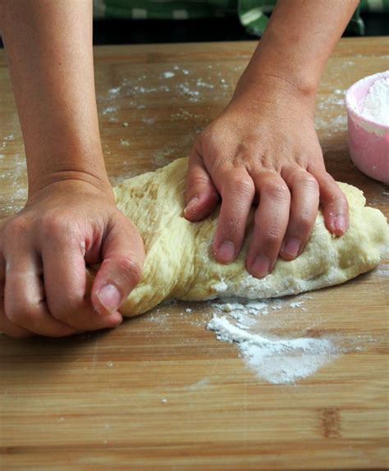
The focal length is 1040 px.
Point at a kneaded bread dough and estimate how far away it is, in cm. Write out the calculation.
Position in the image: (212, 278)
Endpoints: (144, 241), (377, 258)
Size in pixels = √((377 - 144)² + (258 - 241)²) = 234 px
True size ≈ 19.0 cm
Distance from the camera = focal length · true size / size in pixels = 1040 · 19.0 / 234 = 84.4 cm
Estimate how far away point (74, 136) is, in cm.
84.9
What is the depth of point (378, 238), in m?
0.86
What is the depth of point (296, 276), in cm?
83.2
